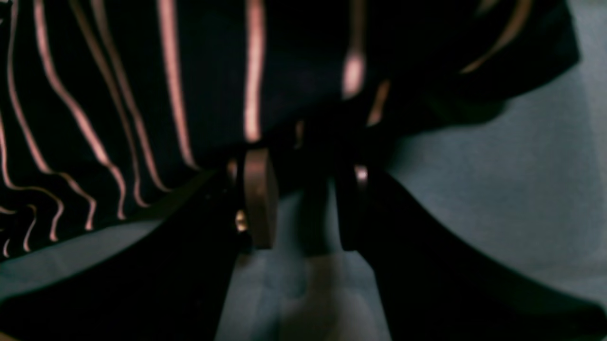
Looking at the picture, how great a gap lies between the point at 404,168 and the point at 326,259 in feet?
0.185

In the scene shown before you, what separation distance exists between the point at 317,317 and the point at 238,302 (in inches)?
1.56

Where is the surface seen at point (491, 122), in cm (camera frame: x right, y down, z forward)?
(8.4, -2.2, 11.6)

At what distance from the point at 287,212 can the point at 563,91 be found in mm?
135

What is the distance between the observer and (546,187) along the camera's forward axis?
4.25 inches

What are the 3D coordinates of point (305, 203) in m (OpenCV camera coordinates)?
(0.001, 0.016, 0.128)

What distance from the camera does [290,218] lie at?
129 millimetres

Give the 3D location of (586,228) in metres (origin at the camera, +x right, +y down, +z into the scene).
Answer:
(0.114, 0.023, 0.103)

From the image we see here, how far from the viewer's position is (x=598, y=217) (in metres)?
0.103

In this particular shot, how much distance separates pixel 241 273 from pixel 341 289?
50 mm

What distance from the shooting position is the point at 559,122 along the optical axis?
110 millimetres

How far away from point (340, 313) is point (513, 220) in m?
0.085

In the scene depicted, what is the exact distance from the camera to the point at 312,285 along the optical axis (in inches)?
4.83

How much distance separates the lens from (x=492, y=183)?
11.3 centimetres

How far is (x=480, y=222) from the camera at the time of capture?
11.2 cm

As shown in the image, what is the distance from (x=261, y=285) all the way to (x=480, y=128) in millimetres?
127

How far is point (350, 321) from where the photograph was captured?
11.7cm

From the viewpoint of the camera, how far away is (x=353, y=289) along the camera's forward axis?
119 millimetres
